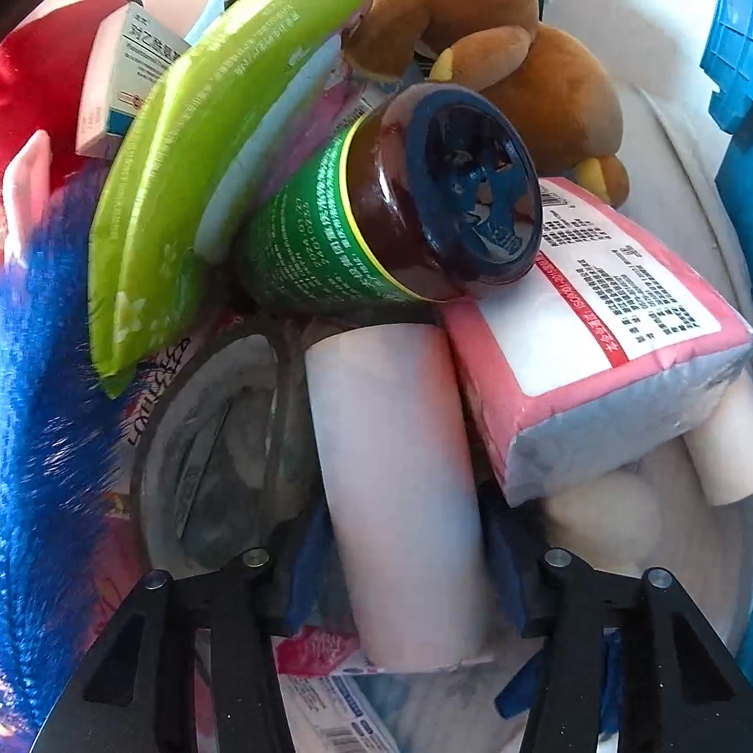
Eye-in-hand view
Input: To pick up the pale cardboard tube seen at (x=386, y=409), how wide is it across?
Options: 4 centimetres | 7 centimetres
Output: 4 centimetres
